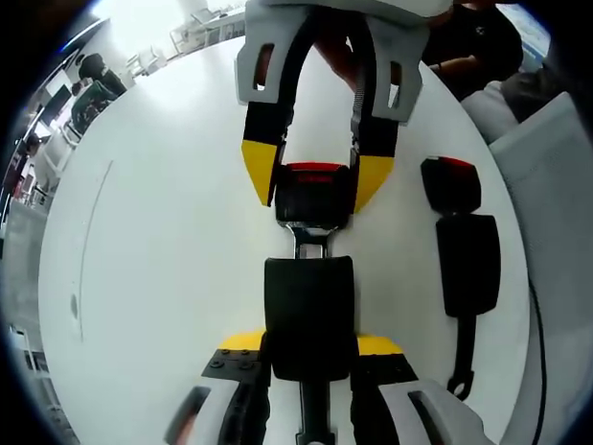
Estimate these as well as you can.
Query: Straight-line distance, point [224, 175] to point [224, 245], in inches?
Result: 2.5 inches
Query: So which is further, point [202, 369] or point [160, 160]?
Result: Point [160, 160]
Query: camera to point [171, 246] distance pls
Measure in inches.
Result: 6.0 inches
Query: Distance, point [160, 160] to point [180, 279], in inches?
Result: 5.7 inches
Query: Is it more than 4.5 inches from the camera to point [224, 245]? (Y/N)
Result: Y
